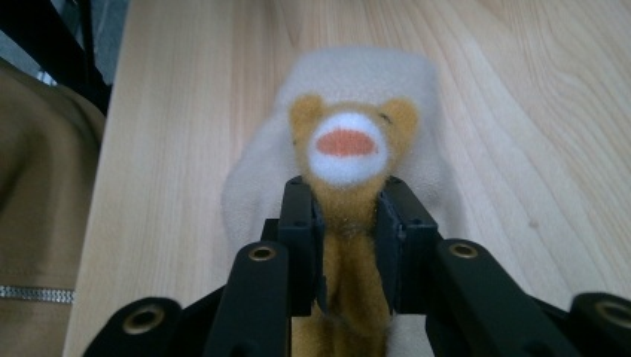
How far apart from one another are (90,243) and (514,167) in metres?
0.230

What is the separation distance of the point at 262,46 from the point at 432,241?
186 millimetres

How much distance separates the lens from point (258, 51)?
0.213 metres

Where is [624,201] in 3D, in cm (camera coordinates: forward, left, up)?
(15.3, -14.8, -1.1)

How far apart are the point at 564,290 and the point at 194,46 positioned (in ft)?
0.826

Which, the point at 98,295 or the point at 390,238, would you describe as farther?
the point at 98,295

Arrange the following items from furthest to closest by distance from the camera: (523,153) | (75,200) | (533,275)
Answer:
1. (75,200)
2. (523,153)
3. (533,275)

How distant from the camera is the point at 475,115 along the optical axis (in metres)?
0.178

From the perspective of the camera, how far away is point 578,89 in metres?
0.177

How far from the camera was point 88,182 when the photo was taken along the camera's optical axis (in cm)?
22.0

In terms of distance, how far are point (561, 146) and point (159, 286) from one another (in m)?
0.218

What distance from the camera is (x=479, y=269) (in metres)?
0.061

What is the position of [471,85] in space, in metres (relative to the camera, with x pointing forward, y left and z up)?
(0.185, -0.090, 0.053)

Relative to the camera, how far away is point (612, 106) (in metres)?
0.172

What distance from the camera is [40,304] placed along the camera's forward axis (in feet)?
0.608

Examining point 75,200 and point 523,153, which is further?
point 75,200

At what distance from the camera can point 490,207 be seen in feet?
0.521
